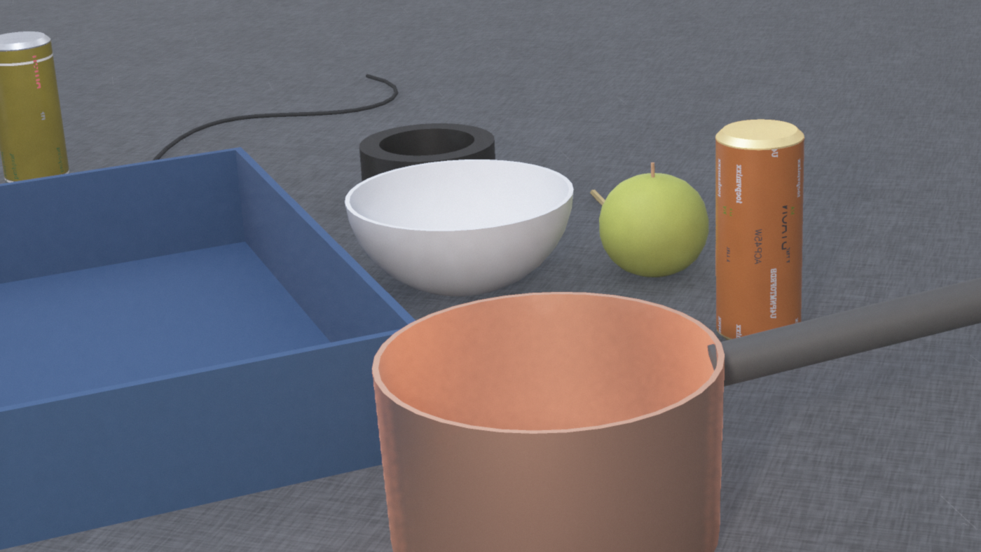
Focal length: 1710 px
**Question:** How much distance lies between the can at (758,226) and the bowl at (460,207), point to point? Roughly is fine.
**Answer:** Estimated: 29 centimetres.

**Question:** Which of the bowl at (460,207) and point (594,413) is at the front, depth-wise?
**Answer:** I'd say point (594,413).

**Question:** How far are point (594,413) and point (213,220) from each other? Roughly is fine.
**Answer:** Approximately 45 centimetres.

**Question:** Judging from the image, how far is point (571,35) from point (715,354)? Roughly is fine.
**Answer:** Approximately 112 centimetres.

